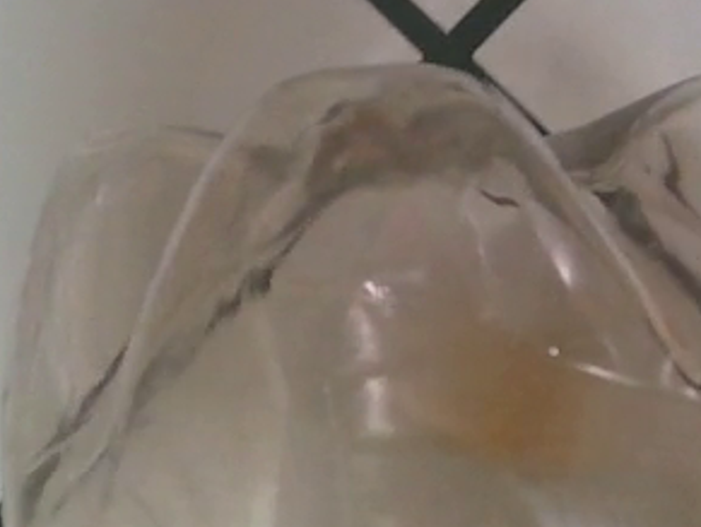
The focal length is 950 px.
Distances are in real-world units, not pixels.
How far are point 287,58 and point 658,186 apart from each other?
4.7 cm

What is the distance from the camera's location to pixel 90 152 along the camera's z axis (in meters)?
0.12

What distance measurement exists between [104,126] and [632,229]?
2.61 inches

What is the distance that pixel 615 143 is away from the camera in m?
0.11

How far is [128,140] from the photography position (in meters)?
0.12

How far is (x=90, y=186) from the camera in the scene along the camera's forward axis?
124mm

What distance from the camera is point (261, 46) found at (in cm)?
11.8

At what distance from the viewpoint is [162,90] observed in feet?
0.40

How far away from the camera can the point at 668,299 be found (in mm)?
104

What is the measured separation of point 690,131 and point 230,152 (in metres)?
0.06

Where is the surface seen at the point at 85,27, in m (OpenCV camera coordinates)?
(-0.033, -0.030, 0.124)

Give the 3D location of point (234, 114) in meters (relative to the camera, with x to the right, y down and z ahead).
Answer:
(-0.014, -0.018, 0.119)

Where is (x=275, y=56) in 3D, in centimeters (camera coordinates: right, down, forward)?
(-0.9, -2.5, 11.8)

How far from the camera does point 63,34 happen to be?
12.4 centimetres

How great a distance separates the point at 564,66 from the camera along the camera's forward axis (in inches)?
4.29

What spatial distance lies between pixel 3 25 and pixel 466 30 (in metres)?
0.06
